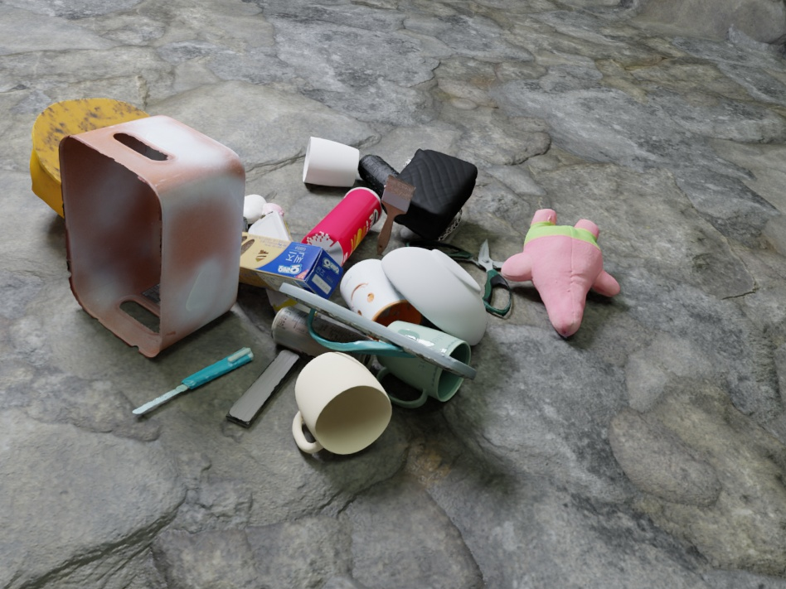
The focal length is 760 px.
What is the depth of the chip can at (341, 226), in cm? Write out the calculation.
Opposite edges: (372, 190), (324, 250)
True size across the line of sight: about 11.9 cm
Size in the image = sqrt((372 - 324)^2 + (250 - 190)^2) = 77 px
Depth = focal length * true size / size in the image = 760 * 11.9 / 77 = 117.5 cm
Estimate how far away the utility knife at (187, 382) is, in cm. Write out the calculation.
Opposite edges: (132, 412), (252, 352)
True size across the line of sight: about 16.7 cm
Size in the image = sqrt((252 - 132)^2 + (412 - 352)^2) = 134 px
Depth = focal length * true size / size in the image = 760 * 16.7 / 134 = 94.7 cm
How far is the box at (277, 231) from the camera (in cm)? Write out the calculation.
Opposite edges: (265, 204), (294, 304)
True size across the line of sight: about 15.5 cm
Size in the image = sqrt((294 - 265)^2 + (304 - 204)^2) = 104 px
Depth = focal length * true size / size in the image = 760 * 15.5 / 104 = 113.3 cm
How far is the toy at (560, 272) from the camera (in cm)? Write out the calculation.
Opposite edges: (537, 210), (617, 294)
True size across the line of sight: about 18.2 cm
Size in the image = sqrt((617 - 537)^2 + (294 - 210)^2) = 116 px
Depth = focal length * true size / size in the image = 760 * 18.2 / 116 = 119.2 cm
